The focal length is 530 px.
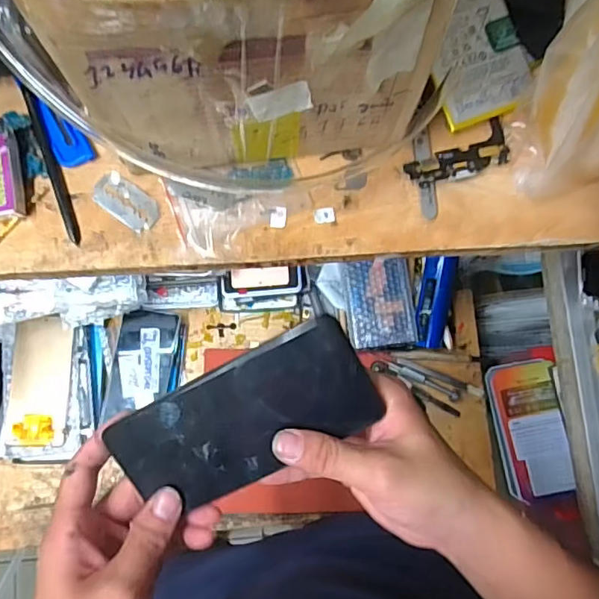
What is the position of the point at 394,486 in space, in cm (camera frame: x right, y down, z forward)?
(5.2, 10.3, 29.1)

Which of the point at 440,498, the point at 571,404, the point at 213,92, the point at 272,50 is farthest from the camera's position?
the point at 571,404

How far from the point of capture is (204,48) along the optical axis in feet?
0.703

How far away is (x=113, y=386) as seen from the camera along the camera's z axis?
67.6 centimetres

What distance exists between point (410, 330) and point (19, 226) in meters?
0.471

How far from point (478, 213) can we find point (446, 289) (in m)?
0.346

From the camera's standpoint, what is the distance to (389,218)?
0.326 meters

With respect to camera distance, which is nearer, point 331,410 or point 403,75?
point 403,75

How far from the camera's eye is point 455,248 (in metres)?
0.325

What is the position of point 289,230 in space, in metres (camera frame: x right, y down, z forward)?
(-0.006, -0.042, 0.324)

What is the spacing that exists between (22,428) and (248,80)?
570 mm

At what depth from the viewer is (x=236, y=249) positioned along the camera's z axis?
1.055 ft

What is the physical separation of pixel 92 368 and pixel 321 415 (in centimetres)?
45.3

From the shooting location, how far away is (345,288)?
683mm

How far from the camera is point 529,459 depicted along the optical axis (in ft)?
2.236

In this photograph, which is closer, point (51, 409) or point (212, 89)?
point (212, 89)

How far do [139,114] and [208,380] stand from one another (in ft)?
0.492

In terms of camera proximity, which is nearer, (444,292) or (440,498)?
(440,498)

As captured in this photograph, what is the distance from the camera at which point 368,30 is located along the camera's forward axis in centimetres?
20.4

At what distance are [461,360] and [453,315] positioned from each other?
62mm

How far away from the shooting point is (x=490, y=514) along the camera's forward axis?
304 millimetres

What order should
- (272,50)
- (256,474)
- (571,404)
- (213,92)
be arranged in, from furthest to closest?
(571,404), (256,474), (213,92), (272,50)

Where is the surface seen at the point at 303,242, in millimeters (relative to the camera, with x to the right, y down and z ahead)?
(2, -35, 323)
